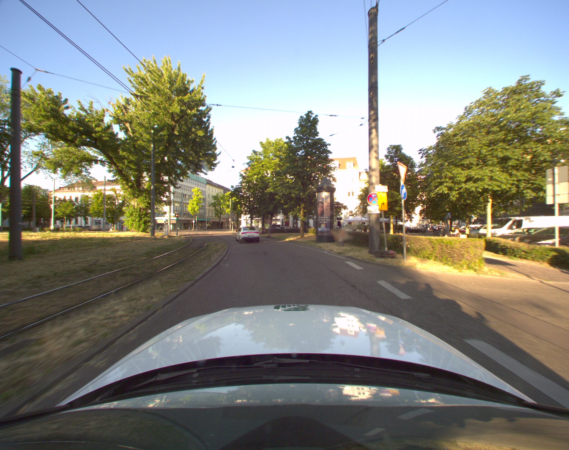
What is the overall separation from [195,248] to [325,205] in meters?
10.0

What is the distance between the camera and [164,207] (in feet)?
87.4

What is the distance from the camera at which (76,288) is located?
5346 millimetres

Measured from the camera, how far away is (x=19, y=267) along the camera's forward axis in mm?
6712

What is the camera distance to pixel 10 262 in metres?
7.24

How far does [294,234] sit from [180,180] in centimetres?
1601

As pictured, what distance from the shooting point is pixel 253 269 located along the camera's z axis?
7.48m

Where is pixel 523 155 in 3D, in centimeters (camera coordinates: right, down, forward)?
(1179, -336, 1069)

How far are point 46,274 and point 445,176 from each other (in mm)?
18738

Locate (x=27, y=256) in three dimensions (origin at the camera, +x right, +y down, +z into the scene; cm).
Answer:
(-952, 116, 776)

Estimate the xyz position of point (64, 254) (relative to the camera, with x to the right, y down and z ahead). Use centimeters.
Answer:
(-983, 131, 933)

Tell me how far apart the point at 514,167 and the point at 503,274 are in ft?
39.3

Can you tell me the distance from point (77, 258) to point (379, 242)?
13.8 meters

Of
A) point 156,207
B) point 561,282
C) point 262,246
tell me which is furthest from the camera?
point 156,207

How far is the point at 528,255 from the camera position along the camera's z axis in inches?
316

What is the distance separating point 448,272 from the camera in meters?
6.30

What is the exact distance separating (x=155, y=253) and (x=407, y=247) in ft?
42.4

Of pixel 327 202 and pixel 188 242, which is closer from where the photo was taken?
pixel 327 202

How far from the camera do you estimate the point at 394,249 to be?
10421 millimetres

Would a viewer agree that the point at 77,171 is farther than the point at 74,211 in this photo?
No

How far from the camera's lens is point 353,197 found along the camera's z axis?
5678cm

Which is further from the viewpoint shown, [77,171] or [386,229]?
[386,229]

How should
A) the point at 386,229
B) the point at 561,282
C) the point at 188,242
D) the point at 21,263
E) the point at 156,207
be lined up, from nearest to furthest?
1. the point at 561,282
2. the point at 21,263
3. the point at 188,242
4. the point at 156,207
5. the point at 386,229
